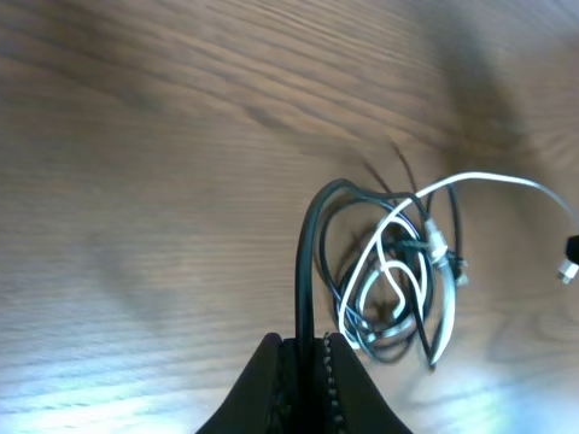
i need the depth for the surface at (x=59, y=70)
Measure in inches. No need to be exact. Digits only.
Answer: 9
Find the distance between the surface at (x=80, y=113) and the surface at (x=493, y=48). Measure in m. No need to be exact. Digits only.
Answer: 0.45
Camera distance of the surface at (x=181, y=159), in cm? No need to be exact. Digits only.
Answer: 25
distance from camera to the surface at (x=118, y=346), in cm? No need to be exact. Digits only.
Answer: 22
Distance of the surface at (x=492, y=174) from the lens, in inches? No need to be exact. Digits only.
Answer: 17
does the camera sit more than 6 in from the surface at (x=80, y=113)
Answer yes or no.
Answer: yes
